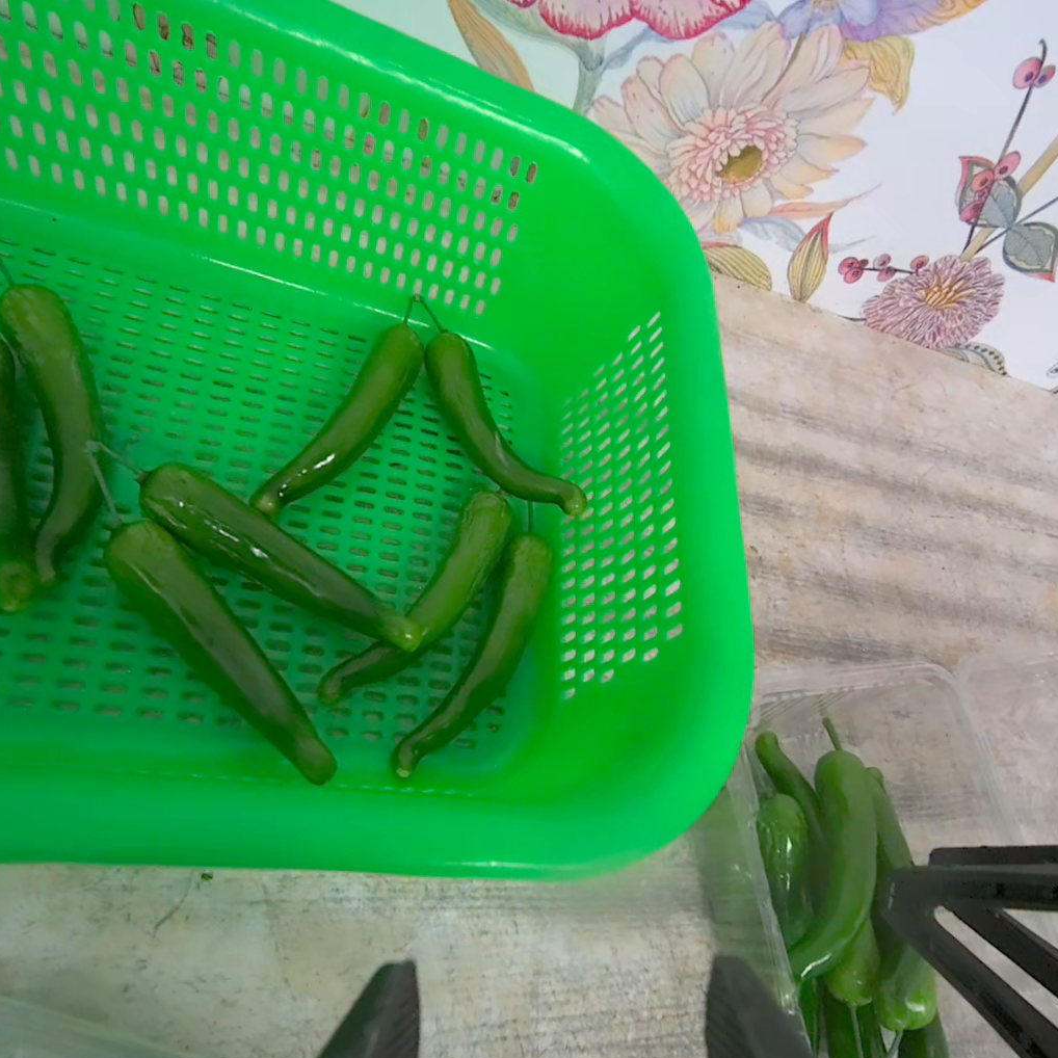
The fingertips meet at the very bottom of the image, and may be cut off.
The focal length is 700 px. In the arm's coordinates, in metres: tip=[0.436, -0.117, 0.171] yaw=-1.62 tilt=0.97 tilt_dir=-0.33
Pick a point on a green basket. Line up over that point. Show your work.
Green basket: at (248, 170)
Spot straight below the gripper: (383, 984)
Gap right in the image ≈ -0.087 m
Gap up in the image ≈ 0.261 m
Image right, in the arm's axes = (cos(yaw), sin(yaw)) = (cos(-1.62), sin(-1.62)) = (-0.049, -0.999)
Image up, in the arm's axes = (-sin(yaw), cos(yaw)) = (0.999, -0.049)
Move = gap right * image right + gap up * image up = -0.087 * (-0.049, -0.999) + 0.261 * (0.999, -0.049) = (0.265, 0.074) m
Target = tip + move = (0.436, -0.117) + (0.265, 0.074) = (0.701, -0.043) m
Length of the move = sqrt(0.265^2 + 0.074^2) = 0.275 m
Already lined up (within 0.02 m)? 0.275 >= 0.02, so no
